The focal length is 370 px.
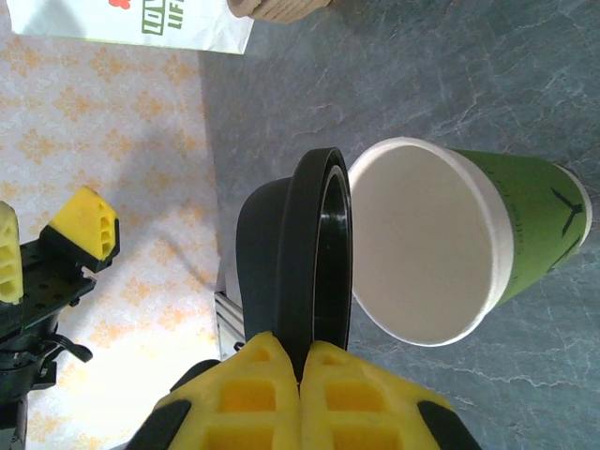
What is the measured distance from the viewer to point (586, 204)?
0.18 meters

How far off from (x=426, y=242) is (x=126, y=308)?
2.332ft

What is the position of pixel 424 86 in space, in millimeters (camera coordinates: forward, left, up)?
(265, -87, 98)

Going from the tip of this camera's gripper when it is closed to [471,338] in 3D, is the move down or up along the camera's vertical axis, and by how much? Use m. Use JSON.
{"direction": "down", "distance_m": 0.048}

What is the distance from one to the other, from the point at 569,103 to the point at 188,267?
717mm

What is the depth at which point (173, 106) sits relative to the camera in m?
0.73

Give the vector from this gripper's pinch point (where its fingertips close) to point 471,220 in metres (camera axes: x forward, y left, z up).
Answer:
(0.035, -0.059, 0.036)

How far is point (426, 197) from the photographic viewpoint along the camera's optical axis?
14.7 cm

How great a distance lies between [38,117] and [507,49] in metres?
0.70

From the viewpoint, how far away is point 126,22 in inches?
16.42

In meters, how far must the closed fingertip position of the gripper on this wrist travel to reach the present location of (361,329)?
0.29

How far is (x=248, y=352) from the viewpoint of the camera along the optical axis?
0.269ft

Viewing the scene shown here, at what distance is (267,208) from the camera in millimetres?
121

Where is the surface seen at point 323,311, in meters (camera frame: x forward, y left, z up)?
(0.177, -0.010, -0.043)

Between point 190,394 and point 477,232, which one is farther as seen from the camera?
point 477,232

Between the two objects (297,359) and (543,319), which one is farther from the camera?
(543,319)

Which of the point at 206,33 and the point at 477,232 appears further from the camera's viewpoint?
the point at 206,33

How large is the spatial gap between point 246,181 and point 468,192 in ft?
1.54

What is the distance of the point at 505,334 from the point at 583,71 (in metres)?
0.16

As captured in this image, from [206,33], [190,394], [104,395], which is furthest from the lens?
[104,395]

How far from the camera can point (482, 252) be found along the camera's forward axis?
0.13 metres

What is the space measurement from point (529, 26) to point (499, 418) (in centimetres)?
24.6

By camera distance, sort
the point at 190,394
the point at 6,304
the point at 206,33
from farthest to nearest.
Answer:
the point at 206,33 → the point at 6,304 → the point at 190,394

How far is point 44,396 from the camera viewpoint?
2.143ft

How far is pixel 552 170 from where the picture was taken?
0.564 feet

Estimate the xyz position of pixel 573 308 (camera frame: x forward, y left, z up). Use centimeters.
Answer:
(20.0, -14.8, -4.8)

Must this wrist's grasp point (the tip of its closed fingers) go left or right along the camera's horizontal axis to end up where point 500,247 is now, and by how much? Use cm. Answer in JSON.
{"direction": "right", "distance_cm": 6.5}
